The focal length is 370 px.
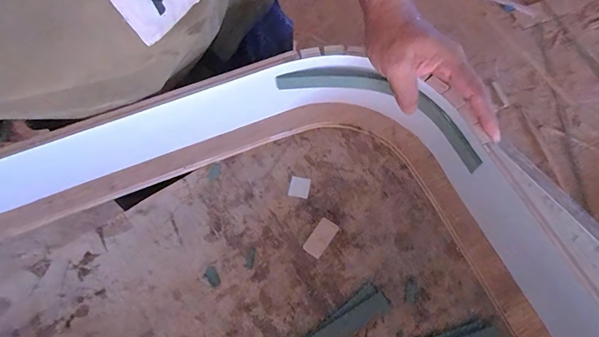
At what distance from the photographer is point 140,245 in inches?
15.98

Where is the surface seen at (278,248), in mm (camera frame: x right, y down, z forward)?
(-23, 86, 400)

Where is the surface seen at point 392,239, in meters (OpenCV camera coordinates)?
(0.101, 0.077, 0.400)

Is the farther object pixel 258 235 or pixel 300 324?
pixel 258 235

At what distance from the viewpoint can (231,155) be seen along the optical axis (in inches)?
17.57

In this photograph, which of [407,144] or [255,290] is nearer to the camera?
[255,290]

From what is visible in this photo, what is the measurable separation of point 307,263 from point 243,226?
8.2 centimetres

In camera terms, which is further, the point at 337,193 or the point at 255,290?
the point at 337,193

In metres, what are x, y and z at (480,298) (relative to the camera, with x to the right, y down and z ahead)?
(0.179, 0.128, 0.365)

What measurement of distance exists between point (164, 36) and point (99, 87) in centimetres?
7.3

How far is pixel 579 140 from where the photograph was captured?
4.298ft

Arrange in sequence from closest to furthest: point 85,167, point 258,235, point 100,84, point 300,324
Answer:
point 100,84 → point 300,324 → point 258,235 → point 85,167

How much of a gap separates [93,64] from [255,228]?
225 mm

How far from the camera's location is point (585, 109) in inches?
54.79

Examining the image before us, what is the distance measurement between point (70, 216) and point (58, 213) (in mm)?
13

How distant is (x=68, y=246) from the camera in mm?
408

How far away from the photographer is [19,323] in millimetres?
377

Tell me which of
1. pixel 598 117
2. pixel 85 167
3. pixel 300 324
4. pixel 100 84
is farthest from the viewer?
pixel 598 117

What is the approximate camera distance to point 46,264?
0.403m

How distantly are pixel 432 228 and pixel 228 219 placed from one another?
0.745 feet

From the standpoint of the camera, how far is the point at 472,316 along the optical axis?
359mm

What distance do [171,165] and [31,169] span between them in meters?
0.395

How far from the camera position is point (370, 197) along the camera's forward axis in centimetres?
42.4
